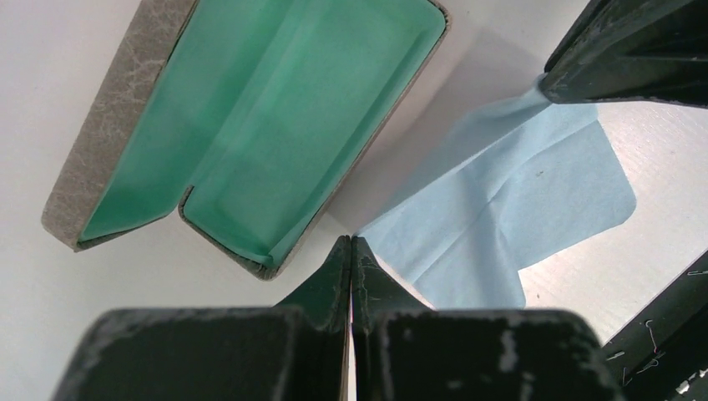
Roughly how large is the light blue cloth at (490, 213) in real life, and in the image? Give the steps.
Physical span ≈ 12.3 cm
Edge pixels: (409, 282), (599, 123)
Span in the image = √((599 − 409)² + (282 − 123)²) = 248 px
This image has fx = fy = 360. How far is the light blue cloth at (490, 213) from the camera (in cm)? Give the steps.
Distance from the camera = focal length × physical span ÷ span in the image = 360 × 12.3 ÷ 248 = 17.9 cm
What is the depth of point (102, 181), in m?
0.123
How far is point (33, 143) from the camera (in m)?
0.219
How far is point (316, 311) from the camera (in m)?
0.075
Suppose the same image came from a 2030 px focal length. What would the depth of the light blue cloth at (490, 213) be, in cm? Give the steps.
Distance from the camera = focal length × physical span ÷ span in the image = 2030 × 12.3 ÷ 248 = 100.7 cm
